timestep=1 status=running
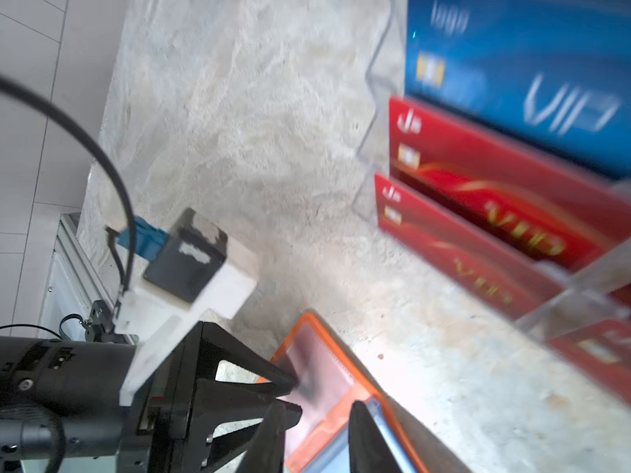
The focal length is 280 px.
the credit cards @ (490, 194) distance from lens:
0.11 m.
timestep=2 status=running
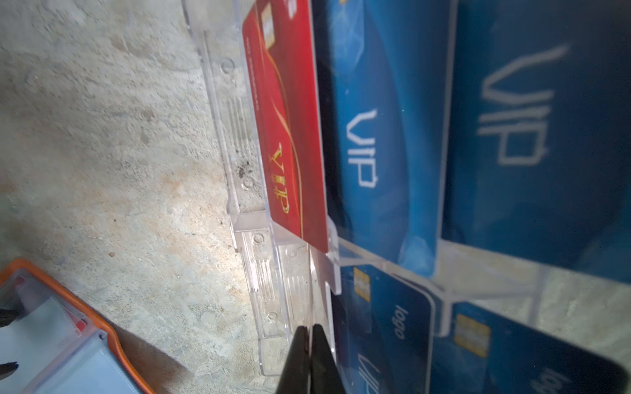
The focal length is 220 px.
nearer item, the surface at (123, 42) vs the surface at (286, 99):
The surface at (286, 99).
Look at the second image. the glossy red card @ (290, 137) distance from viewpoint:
0.08 m.
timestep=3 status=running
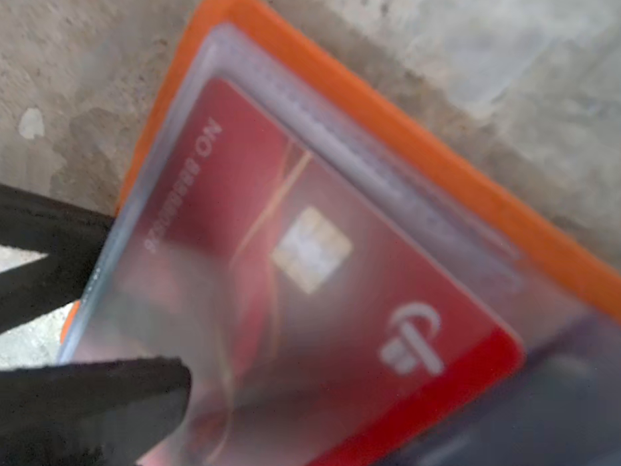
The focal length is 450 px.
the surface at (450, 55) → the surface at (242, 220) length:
0.04 m.
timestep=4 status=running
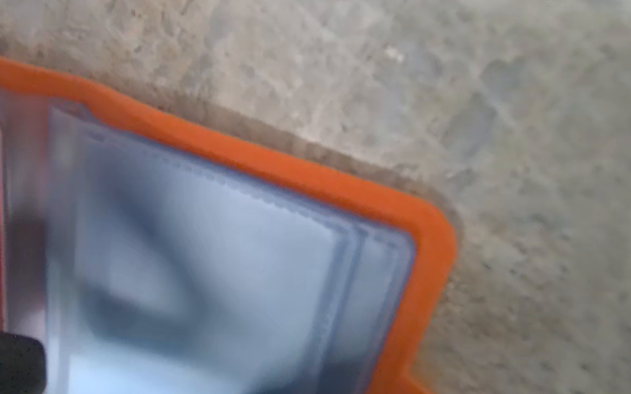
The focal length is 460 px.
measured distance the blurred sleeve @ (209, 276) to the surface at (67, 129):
0.04 m.
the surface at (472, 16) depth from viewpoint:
0.07 m.
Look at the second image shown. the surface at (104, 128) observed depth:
0.13 m.
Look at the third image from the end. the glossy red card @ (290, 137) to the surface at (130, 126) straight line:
0.11 m.
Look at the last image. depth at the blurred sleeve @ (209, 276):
0.09 m.
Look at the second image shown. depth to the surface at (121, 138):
0.13 m.
